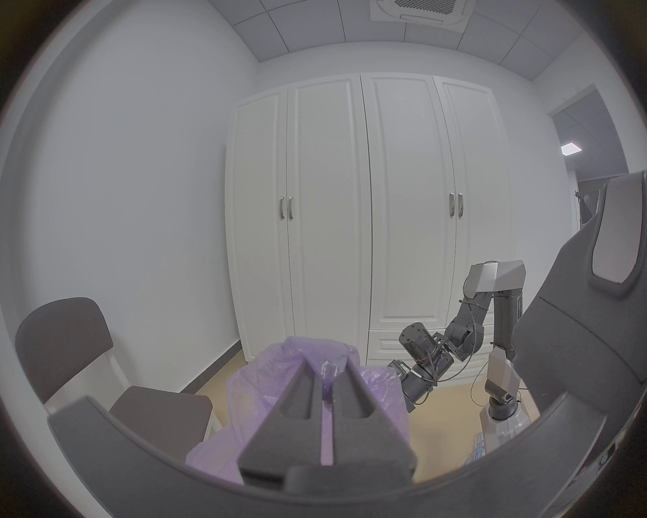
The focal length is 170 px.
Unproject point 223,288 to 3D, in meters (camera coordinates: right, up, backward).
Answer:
(-0.727, -0.206, -1.156)

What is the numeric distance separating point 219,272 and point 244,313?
1.240 feet

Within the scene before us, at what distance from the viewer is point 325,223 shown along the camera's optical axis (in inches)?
31.22

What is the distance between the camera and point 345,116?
2.270 ft

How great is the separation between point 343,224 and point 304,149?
41.6 centimetres

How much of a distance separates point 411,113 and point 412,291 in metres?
0.86

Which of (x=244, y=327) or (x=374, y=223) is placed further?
(x=244, y=327)

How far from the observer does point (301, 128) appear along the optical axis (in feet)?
2.44

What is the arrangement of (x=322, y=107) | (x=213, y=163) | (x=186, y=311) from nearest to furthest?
(x=322, y=107) < (x=186, y=311) < (x=213, y=163)

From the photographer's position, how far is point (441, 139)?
61.8 cm

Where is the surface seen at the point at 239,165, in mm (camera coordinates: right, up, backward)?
(-462, 519, -835)

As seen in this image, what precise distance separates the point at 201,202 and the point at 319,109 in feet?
2.88

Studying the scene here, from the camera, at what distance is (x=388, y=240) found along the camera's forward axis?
750 mm

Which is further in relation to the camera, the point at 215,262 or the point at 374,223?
the point at 215,262

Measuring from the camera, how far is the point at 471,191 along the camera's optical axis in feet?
2.06

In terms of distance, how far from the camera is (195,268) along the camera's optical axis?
0.91m

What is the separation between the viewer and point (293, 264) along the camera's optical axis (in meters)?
0.85

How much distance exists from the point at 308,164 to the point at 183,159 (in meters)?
0.74

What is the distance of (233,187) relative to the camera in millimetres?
861

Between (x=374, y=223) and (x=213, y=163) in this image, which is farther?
(x=213, y=163)

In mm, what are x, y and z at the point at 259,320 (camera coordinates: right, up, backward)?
(-373, -357, -953)

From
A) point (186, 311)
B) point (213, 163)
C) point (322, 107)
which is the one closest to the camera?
point (322, 107)

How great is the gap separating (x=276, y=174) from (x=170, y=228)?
0.64 m
